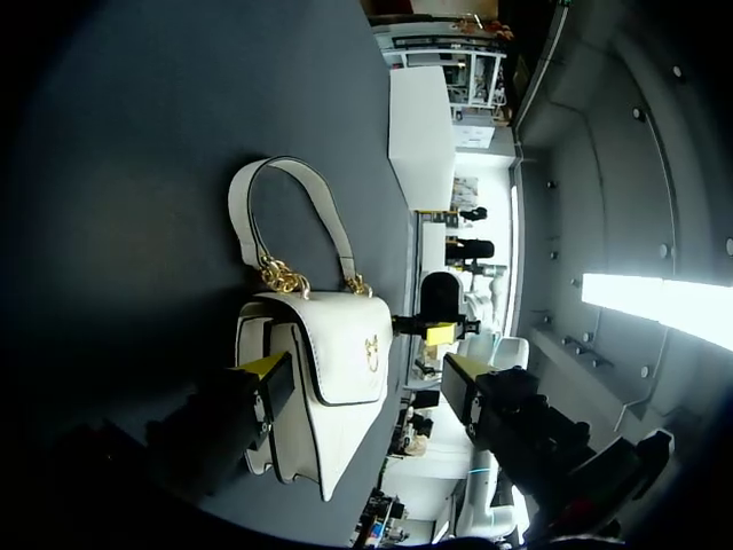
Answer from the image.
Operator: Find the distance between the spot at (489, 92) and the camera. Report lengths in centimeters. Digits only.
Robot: 250
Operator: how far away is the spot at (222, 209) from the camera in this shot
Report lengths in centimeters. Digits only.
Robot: 11
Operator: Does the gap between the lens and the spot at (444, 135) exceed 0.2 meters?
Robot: yes
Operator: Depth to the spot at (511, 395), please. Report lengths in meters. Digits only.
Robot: 0.06
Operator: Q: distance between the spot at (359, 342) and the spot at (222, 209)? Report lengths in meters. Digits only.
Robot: 0.13
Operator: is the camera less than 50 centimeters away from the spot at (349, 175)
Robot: yes
